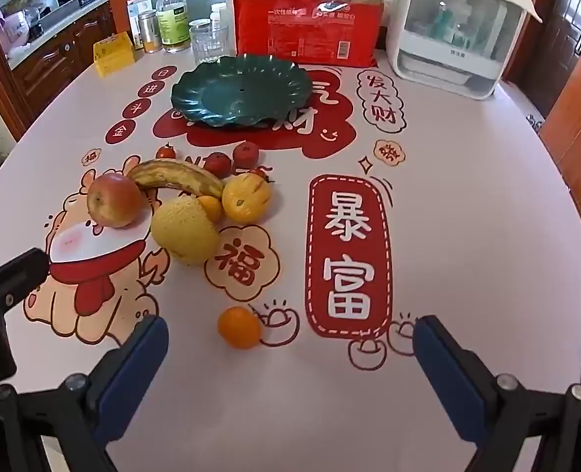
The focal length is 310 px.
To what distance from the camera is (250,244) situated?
1.072ft

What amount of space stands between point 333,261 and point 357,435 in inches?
7.12

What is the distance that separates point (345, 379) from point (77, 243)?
35.0 centimetres

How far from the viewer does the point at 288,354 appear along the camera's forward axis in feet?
0.881

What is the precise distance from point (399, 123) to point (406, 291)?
29.6 cm

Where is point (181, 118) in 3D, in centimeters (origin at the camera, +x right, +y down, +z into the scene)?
(-17.7, -19.0, 44.3)

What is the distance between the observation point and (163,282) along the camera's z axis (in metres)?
0.299

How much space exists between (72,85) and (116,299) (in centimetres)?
61.8

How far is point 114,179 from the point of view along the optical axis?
30.3cm

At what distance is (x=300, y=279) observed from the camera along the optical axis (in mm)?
308

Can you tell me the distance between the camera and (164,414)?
0.230 m

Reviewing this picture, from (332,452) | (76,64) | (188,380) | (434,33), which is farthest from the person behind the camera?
(76,64)

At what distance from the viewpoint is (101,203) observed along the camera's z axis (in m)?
0.290

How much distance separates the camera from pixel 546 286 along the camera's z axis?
310mm

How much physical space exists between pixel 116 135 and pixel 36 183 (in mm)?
167

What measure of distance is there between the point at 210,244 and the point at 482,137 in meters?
0.508

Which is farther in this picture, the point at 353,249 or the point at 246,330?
the point at 353,249

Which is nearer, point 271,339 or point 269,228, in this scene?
point 271,339

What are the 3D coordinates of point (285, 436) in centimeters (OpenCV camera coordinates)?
(-0.5, 17.9, 22.8)

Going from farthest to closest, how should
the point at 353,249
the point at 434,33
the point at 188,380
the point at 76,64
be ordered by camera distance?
the point at 76,64, the point at 434,33, the point at 353,249, the point at 188,380

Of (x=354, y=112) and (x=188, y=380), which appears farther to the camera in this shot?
(x=354, y=112)

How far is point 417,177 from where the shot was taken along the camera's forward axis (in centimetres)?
39.2

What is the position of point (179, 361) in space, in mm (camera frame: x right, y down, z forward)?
(-106, 120, 258)
